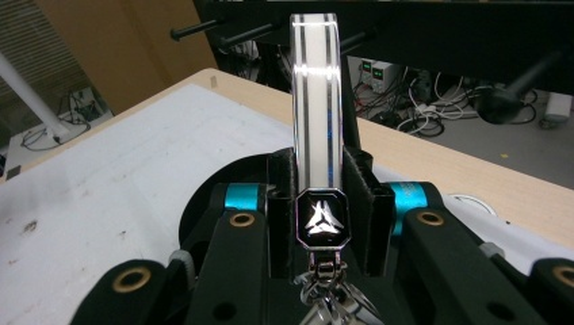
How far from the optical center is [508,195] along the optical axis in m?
0.274

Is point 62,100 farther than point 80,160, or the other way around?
point 62,100

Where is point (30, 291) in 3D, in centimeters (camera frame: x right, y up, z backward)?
(-26.1, -13.2, -29.9)

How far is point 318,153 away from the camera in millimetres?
94

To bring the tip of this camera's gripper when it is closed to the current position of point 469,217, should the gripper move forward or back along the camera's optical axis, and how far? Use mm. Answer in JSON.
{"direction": "forward", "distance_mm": 142}

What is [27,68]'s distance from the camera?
2.629 m

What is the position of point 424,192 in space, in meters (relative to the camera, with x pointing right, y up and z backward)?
(0.038, -0.008, -0.080)

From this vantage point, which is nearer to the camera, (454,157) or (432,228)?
(432,228)

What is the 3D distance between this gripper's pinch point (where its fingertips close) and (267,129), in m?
0.316

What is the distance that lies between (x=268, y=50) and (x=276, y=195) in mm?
1439

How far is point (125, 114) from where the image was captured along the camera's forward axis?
0.616 m

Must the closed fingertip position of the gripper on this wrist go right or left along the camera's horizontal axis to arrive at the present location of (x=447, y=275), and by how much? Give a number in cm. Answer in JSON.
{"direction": "right", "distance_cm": 2.0}

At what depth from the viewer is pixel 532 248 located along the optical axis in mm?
220

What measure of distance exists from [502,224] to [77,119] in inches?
95.57

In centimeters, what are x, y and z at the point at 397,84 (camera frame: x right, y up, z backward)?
(59.0, 41.7, -155.4)

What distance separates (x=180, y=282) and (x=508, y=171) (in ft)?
1.117

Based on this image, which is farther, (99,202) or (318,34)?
(99,202)

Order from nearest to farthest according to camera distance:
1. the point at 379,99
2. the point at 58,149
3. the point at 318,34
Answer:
the point at 318,34, the point at 58,149, the point at 379,99

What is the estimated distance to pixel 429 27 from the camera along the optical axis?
0.346 ft

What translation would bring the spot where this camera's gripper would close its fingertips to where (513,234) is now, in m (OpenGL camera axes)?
(0.172, -0.049, -0.119)

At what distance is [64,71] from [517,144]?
3530 mm

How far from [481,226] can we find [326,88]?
0.744 ft

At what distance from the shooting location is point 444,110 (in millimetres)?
1427

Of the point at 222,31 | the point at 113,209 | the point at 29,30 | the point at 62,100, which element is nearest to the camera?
the point at 222,31

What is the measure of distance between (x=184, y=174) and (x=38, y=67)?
3.230m

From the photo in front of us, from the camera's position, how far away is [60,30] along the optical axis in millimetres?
1498

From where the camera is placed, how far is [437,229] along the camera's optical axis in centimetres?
6.6
